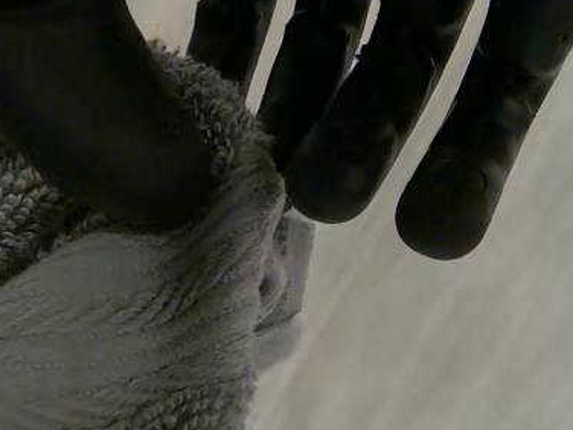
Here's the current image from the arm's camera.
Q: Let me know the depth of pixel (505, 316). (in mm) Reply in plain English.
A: Pixel (505, 316) sits 568 mm from the camera.
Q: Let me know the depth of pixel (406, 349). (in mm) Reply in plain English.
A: Pixel (406, 349) sits 597 mm from the camera.
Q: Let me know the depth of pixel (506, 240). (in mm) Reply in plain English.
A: Pixel (506, 240) sits 582 mm from the camera.
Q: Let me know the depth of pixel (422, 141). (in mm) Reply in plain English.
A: Pixel (422, 141) sits 639 mm from the camera.
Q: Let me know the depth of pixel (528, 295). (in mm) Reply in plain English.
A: Pixel (528, 295) sits 564 mm from the camera.
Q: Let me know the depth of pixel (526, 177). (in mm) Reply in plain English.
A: Pixel (526, 177) sits 587 mm from the camera.
